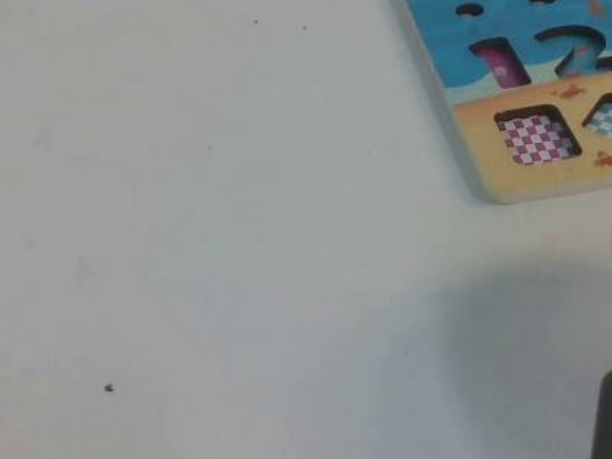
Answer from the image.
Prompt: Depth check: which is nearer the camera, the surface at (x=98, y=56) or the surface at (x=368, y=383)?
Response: surface at (x=368, y=383)

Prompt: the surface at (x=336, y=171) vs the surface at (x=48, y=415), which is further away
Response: surface at (x=336, y=171)

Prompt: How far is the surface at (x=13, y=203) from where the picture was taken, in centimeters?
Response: 34.7

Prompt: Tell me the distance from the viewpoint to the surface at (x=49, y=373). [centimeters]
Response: 28.1

